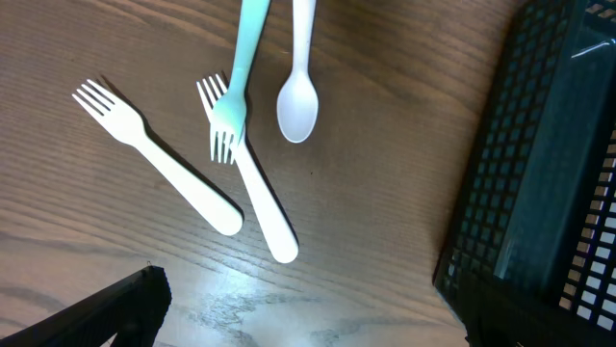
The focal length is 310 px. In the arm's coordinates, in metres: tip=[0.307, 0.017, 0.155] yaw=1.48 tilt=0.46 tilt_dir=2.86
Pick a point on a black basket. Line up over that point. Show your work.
Black basket: pixel (529, 249)
Going straight down, the gripper lands at: (289, 214)
Offset right in the picture ≈ 0.214 m
Offset up in the picture ≈ -0.032 m
Picture right, in the arm's axes = (cos(yaw), sin(yaw)) = (cos(1.48), sin(1.48)) = (0.091, 0.996)
Picture up, in the arm's axes = (-sin(yaw), cos(yaw)) = (-0.996, 0.091)
Move = offset right * picture right + offset up * picture up = 0.214 * (0.091, 0.996) + (-0.032) * (-0.996, 0.091) = (0.051, 0.210) m
Target = tip + move = (0.307, 0.017) + (0.051, 0.210) = (0.358, 0.227) m
Distance to move = sqrt(0.051^2 + 0.210^2) = 0.216 m
Already lined up (within 0.02 m)? 0.216 >= 0.02, so no
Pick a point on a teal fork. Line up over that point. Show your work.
Teal fork: pixel (227, 120)
Going straight down, the gripper lands at: (289, 214)
Offset right in the picture ≈ -0.049 m
Offset up in the picture ≈ 0.075 m
Picture right, in the arm's axes = (cos(yaw), sin(yaw)) = (cos(1.48), sin(1.48)) = (0.091, 0.996)
Picture up, in the arm's axes = (-sin(yaw), cos(yaw)) = (-0.996, 0.091)
Move = offset right * picture right + offset up * picture up = -0.049 * (0.091, 0.996) + 0.075 * (-0.996, 0.091) = (-0.079, -0.042) m
Target = tip + move = (0.307, 0.017) + (-0.079, -0.042) = (0.228, -0.025) m
Distance to move = sqrt((-0.079)^2 + (-0.042)^2) = 0.089 m
Already lined up (within 0.02 m)? 0.089 >= 0.02, so no
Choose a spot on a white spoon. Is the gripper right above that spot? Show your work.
White spoon: pixel (298, 99)
Going straight down, the gripper lands at: (289, 214)
Offset right in the picture ≈ 0.006 m
Offset up in the picture ≈ 0.093 m
Picture right, in the arm's axes = (cos(yaw), sin(yaw)) = (cos(1.48), sin(1.48)) = (0.091, 0.996)
Picture up, in the arm's axes = (-sin(yaw), cos(yaw)) = (-0.996, 0.091)
Move = offset right * picture right + offset up * picture up = 0.006 * (0.091, 0.996) + 0.093 * (-0.996, 0.091) = (-0.092, 0.014) m
Target = tip + move = (0.307, 0.017) + (-0.092, 0.014) = (0.215, 0.031) m
Distance to move = sqrt((-0.092)^2 + 0.014^2) = 0.093 m
Lined up (within 0.02 m)? 0.093 >= 0.02, so no
